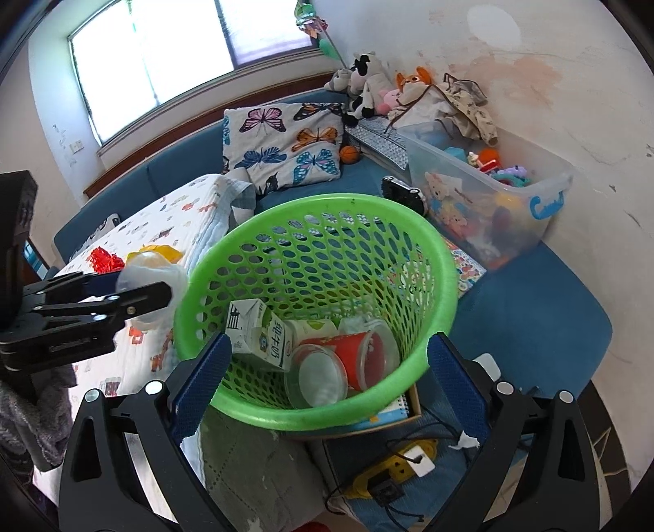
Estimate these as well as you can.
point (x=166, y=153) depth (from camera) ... 1034 mm
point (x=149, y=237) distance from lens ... 386 mm
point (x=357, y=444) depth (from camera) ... 348 mm
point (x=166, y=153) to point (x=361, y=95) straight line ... 1027 mm
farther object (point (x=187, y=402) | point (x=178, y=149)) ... point (x=178, y=149)
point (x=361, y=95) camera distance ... 977 mm
